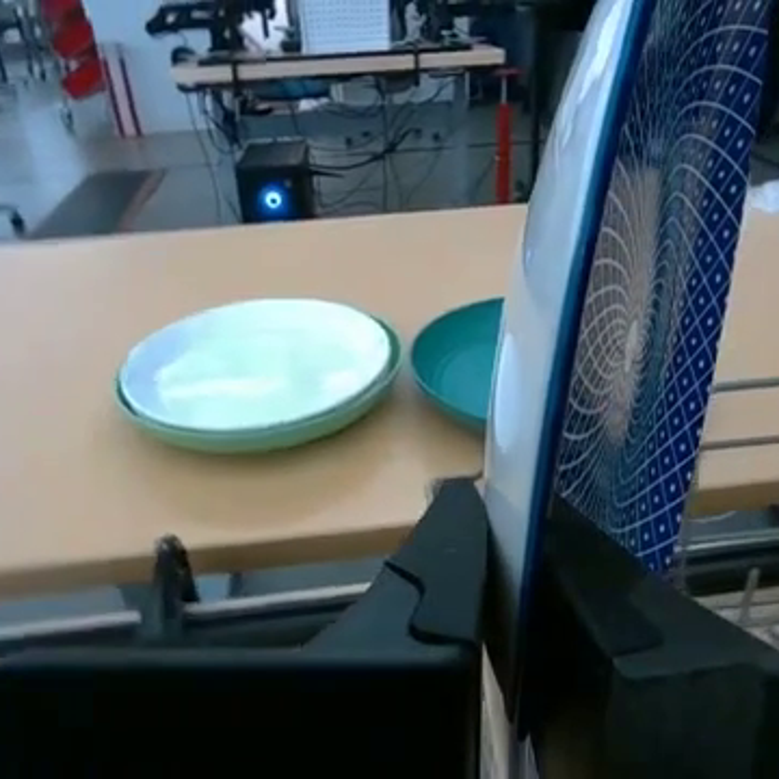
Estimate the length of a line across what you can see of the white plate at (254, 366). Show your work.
Real size ~ 22.0 cm
Edge pixels: (122, 387), (387, 343)
Size in the image = sqrt((387 - 122)**2 + (387 - 343)**2) = 269 px
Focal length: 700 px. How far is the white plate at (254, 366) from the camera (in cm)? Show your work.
Distance from the camera = focal length * real size / size in the image = 700 * 22.0 / 269 = 57.2 cm
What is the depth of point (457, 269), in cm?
85.3
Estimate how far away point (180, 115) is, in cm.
486.2
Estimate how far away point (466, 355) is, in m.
0.634
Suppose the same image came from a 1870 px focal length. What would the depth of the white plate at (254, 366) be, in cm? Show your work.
Distance from the camera = focal length * real size / size in the image = 1870 * 22.0 / 269 = 152.9 cm
